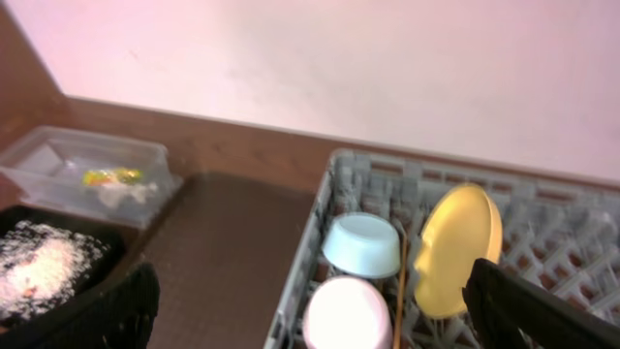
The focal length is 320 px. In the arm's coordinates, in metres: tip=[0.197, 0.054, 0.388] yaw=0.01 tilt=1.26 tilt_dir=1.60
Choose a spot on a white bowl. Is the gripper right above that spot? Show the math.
White bowl: pixel (360, 246)
Going straight down, the gripper lands: below the image
Gap right in the image ≈ 0.056 m
Gap up in the image ≈ 0.205 m
Image right, in the arm's axes = (cos(yaw), sin(yaw)) = (cos(0.01), sin(0.01)) = (1.000, 0.010)
Image up, in the arm's axes = (-sin(yaw), cos(yaw)) = (-0.010, 1.000)
Move = gap right × image right + gap up × image up = 0.056 × (1.000, 0.010) + 0.205 × (-0.010, 1.000) = (0.054, 0.206) m
New position = tip + move = (0.197, 0.054) + (0.054, 0.206) = (0.251, 0.260) m
Length of the move = √(0.054² + 0.206²) = 0.213 m
Lined up (within 0.02 m)? 0.213 ≥ 0.02, so no
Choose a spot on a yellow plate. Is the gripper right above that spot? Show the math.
Yellow plate: pixel (461, 233)
Going straight down, the gripper lands: below the image
Gap right in the image ≈ 0.202 m
Gap up in the image ≈ 0.228 m
Image right, in the arm's axes = (cos(yaw), sin(yaw)) = (cos(0.01), sin(0.01)) = (1.000, 0.010)
Image up, in the arm's axes = (-sin(yaw), cos(yaw)) = (-0.010, 1.000)
Move = gap right × image right + gap up × image up = 0.202 × (1.000, 0.010) + 0.228 × (-0.010, 1.000) = (0.200, 0.230) m
New position = tip + move = (0.197, 0.054) + (0.200, 0.230) = (0.397, 0.284) m
Length of the move = √(0.200² + 0.230²) = 0.305 m
Lined up (within 0.02 m)? 0.305 ≥ 0.02, so no
